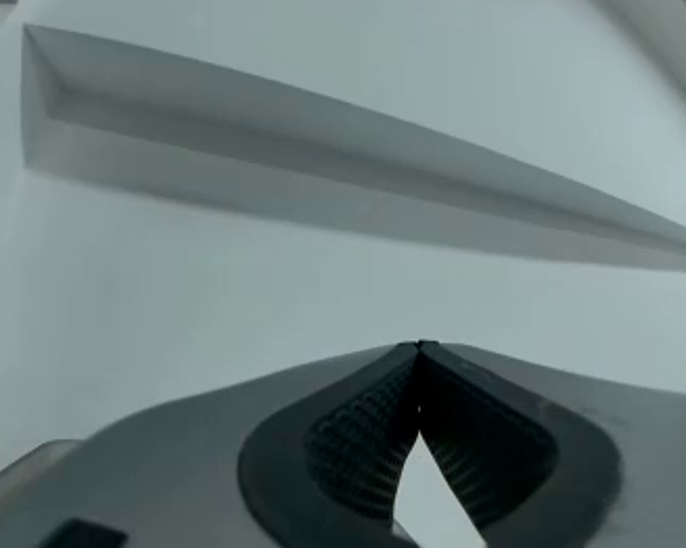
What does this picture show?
A dark gripper with textured inner pads has its tips together in front of a plain pale surface with a long, narrow recess in it.
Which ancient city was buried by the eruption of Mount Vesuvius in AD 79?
Pompeii was buried by the eruption of Mount Vesuvius in AD 79.
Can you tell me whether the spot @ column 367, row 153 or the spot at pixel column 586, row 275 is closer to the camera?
The spot @ column 367, row 153.
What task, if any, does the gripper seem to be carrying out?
No clear task; gripper appears empty
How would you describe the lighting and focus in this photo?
Dim, cool-toned and slightly soft
